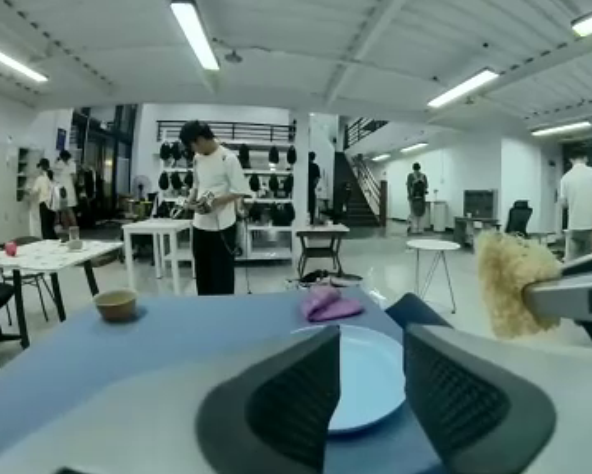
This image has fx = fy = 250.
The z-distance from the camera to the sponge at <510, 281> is 0.5 feet.
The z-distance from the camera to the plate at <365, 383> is 1.2 feet.
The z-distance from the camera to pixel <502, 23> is 4.1 feet.
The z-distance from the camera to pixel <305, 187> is 12.0 feet.
